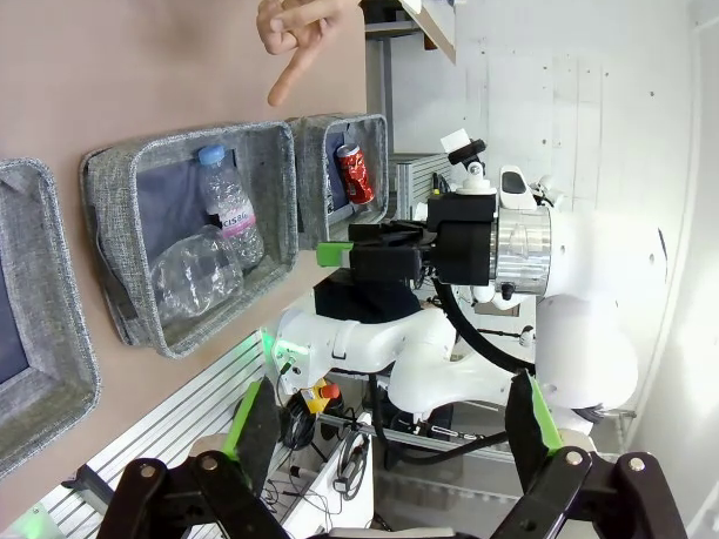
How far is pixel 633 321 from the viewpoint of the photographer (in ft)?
10.426

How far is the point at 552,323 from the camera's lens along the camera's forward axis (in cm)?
40.8

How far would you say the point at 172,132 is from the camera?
0.463 meters

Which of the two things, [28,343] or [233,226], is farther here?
[233,226]

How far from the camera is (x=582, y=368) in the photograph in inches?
15.75

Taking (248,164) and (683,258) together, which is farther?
(683,258)

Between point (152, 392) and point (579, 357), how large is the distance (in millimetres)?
498

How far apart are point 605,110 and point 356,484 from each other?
314.3 cm

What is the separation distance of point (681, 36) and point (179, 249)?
11.930ft

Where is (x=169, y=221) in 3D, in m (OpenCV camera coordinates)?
(-0.228, -0.058, 0.475)

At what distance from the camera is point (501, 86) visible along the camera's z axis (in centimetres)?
311.6

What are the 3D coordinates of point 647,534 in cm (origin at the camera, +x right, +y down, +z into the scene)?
(6.5, 6.0, 6.6)

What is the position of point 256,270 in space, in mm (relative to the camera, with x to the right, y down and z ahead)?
(-150, 1, 610)

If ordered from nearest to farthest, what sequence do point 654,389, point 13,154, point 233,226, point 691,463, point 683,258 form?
point 13,154 → point 233,226 → point 691,463 → point 683,258 → point 654,389

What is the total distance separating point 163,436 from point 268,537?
28.43 inches

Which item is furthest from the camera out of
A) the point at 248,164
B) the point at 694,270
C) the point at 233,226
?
the point at 694,270

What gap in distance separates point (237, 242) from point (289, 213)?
9.3cm

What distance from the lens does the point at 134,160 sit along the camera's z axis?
32.3 cm

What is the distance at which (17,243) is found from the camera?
289 millimetres

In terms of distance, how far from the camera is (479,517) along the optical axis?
2.660m

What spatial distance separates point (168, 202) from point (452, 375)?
1.972 ft

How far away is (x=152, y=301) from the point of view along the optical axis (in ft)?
1.204
